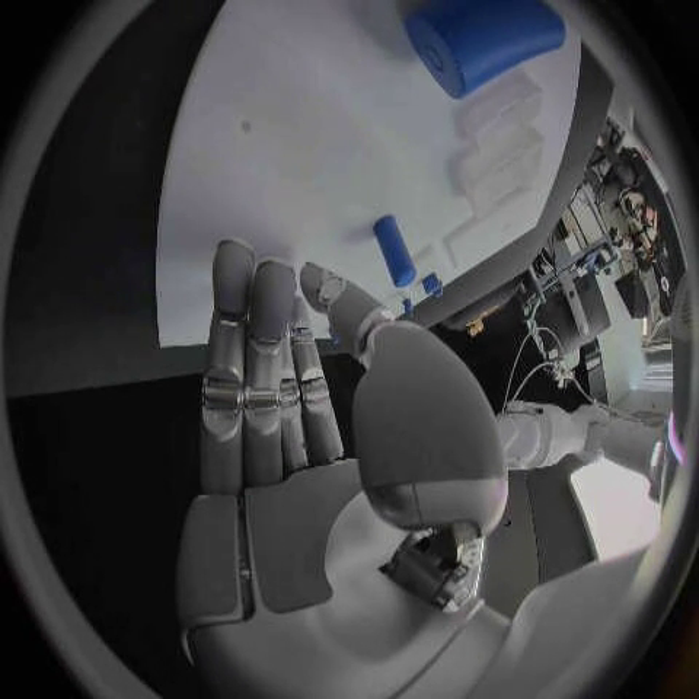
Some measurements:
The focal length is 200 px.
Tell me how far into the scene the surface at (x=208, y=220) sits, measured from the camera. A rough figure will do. Roughly 8 cm.
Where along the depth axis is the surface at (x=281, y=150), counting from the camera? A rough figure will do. Approximately 7 cm.
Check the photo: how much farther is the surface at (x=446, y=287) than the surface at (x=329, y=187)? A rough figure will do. The surface at (x=446, y=287) sits 27 cm further back.
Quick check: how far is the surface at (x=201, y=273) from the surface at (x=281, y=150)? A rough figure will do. It comes to 8 cm.
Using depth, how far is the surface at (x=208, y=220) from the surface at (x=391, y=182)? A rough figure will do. It comes to 11 cm.
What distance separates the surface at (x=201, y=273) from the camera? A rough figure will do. Depth: 11 cm.
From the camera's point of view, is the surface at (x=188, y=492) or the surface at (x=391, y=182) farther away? The surface at (x=188, y=492) is the farther one.
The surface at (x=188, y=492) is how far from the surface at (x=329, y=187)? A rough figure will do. Just about 35 cm.
